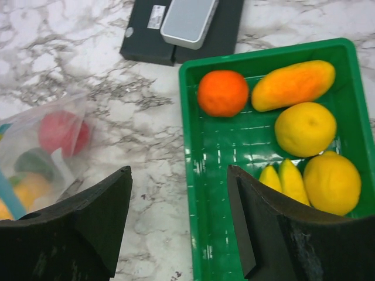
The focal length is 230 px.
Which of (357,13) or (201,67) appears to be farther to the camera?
(357,13)

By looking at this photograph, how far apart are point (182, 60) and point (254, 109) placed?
0.151 metres

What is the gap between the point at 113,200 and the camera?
112 mm

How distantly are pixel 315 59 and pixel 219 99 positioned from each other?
16.1 centimetres

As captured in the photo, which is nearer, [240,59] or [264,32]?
[240,59]

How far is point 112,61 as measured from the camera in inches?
17.41

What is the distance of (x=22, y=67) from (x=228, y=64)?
434 millimetres

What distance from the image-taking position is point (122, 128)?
0.419 metres

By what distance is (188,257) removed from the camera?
0.367 m

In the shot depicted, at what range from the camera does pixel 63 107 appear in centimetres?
39.1

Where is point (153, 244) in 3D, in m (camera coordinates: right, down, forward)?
(-0.059, 0.171, 0.380)

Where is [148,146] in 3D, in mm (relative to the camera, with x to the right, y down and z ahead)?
(-71, 7, 405)

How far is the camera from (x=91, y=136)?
1.402 feet

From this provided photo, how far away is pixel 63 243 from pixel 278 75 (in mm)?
334

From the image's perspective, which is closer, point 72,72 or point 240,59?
point 240,59

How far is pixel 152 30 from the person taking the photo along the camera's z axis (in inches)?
16.03

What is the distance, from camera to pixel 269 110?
374 millimetres
